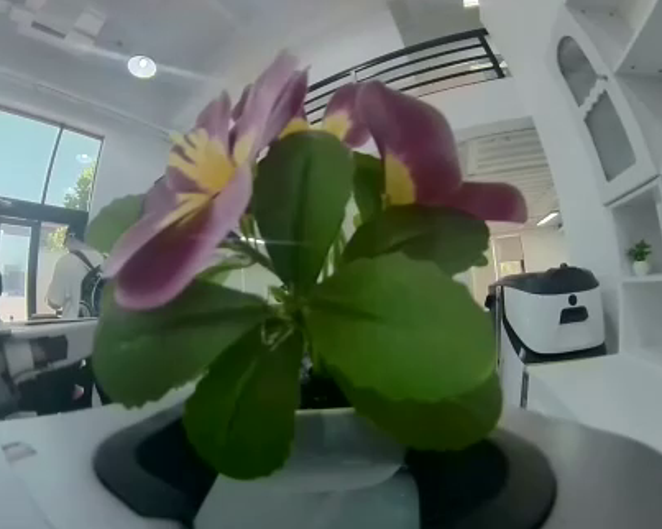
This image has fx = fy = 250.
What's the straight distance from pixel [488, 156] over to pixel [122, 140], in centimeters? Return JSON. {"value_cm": 592.6}
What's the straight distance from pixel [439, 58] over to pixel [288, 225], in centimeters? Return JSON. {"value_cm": 317.9}
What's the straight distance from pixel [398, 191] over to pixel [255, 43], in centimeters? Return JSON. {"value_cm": 456.9}
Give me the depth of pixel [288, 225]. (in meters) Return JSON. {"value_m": 0.084}
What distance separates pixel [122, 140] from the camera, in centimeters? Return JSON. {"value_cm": 350.9}
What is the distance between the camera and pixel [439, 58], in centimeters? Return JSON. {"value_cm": 208.8}
